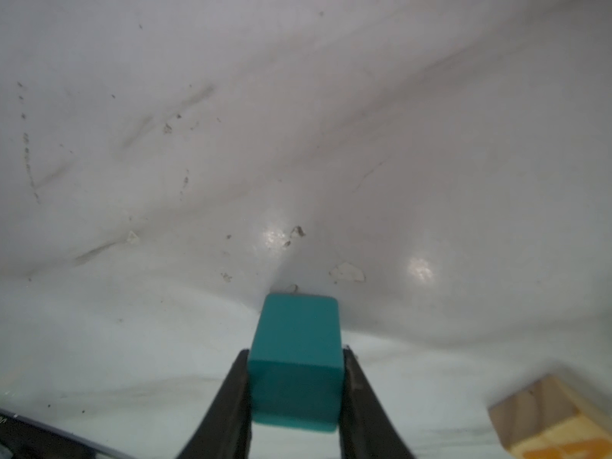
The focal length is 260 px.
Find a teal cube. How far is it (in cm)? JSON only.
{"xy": [295, 357], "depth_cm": 8.0}
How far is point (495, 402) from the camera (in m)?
0.106
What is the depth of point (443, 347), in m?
0.102
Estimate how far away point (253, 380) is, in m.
0.081
